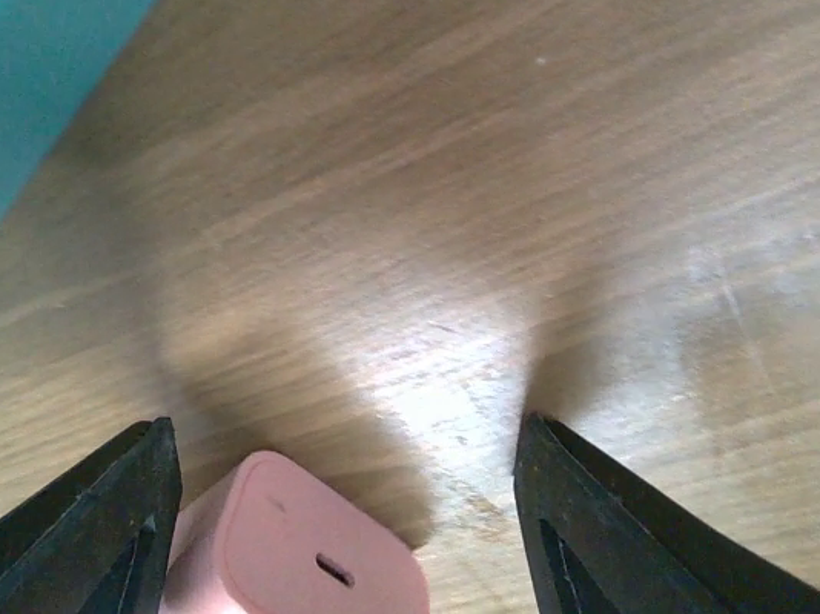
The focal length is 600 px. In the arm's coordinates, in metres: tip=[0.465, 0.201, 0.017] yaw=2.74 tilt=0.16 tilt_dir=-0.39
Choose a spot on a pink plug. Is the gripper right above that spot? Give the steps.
Pink plug: at (271, 544)
Spot straight below the gripper: (352, 438)
Offset right in the image ≈ -0.009 m
Offset up in the image ≈ -0.006 m
Image right, in the arm's axes = (cos(yaw), sin(yaw)) = (cos(2.74), sin(2.74)) = (-0.920, 0.391)
Image up, in the arm's axes = (-sin(yaw), cos(yaw)) = (-0.391, -0.920)
Move = offset right × image right + offset up × image up = -0.009 × (-0.920, 0.391) + (-0.006) × (-0.391, -0.920) = (0.011, 0.002) m
Goal = tip + move = (0.465, 0.201) + (0.011, 0.002) = (0.476, 0.203) m
Distance to move = √(0.011² + 0.002²) = 0.011 m
Lined up (within 0.02 m)? 0.011 < 0.02, so yes
